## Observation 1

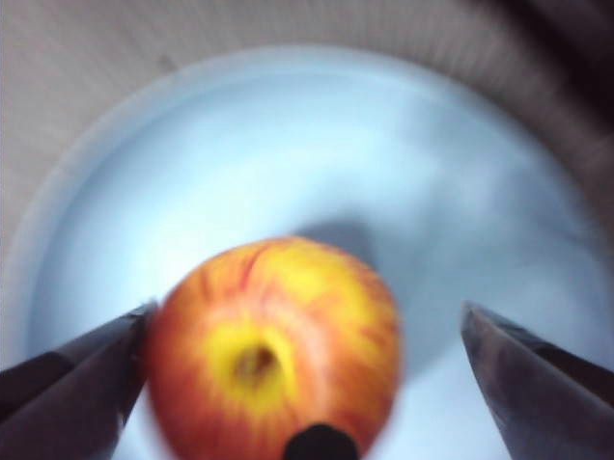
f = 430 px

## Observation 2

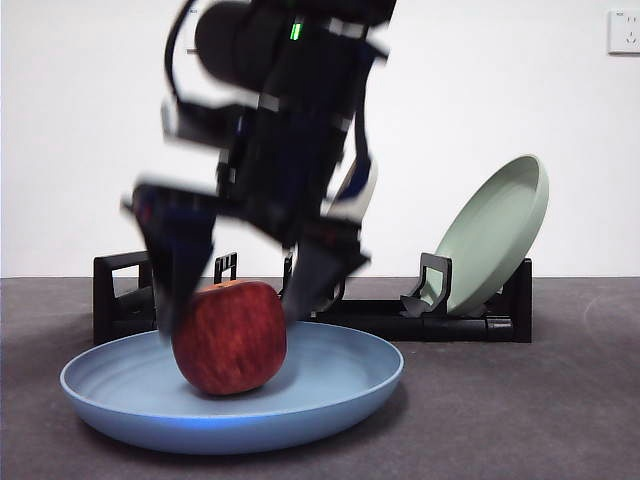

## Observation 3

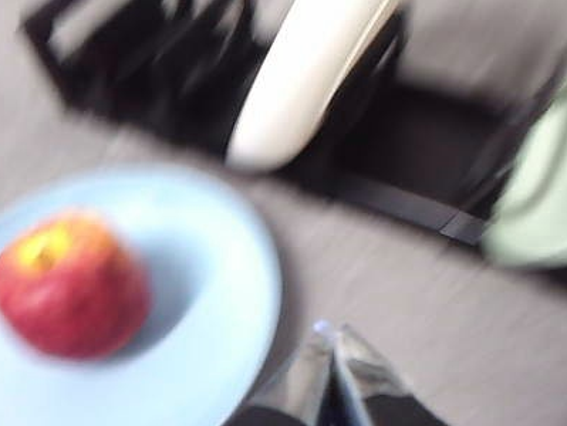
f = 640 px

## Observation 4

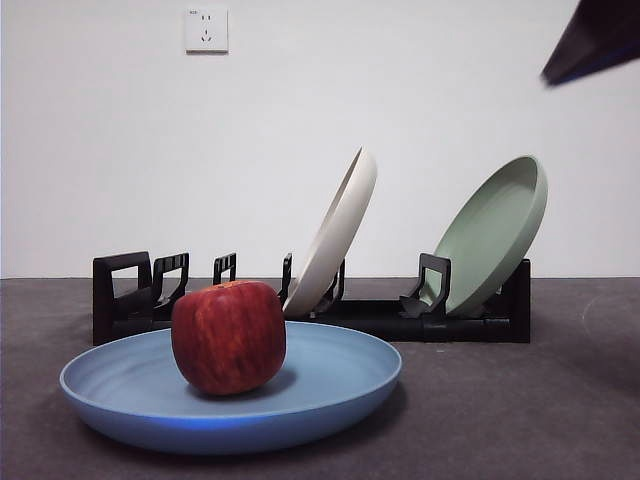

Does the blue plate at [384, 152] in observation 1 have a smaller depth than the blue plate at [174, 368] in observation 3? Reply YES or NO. YES.
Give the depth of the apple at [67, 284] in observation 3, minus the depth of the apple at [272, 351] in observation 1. 210 mm.
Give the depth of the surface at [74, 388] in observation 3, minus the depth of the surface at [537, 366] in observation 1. 266 mm.
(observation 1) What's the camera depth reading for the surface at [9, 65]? ~170 mm.
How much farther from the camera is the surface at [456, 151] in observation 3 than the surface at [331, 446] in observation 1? 344 mm.
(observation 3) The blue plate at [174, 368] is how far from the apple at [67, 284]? ~74 mm.
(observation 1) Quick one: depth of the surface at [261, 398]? ~97 mm.
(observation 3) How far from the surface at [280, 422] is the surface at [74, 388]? ~283 mm.
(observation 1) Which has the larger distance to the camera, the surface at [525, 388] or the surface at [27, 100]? The surface at [27, 100].
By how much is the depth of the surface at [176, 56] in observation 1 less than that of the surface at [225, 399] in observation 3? 159 mm.
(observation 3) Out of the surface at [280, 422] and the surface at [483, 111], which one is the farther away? The surface at [483, 111].
